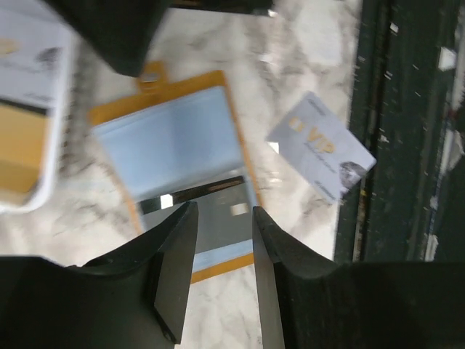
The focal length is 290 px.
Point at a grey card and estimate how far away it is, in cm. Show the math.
Pixel: (310, 137)
Edges: (298, 171), (344, 126)
Size in the image = √((344 − 298)² + (171 − 126)²) = 64 px
Actual size ≈ 5.3 cm
Distance = focal length × actual size ÷ size in the image = 290 × 5.3 ÷ 64 = 24.0 cm
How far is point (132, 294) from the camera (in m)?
0.06
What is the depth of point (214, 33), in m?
0.21
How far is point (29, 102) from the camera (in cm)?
19.1
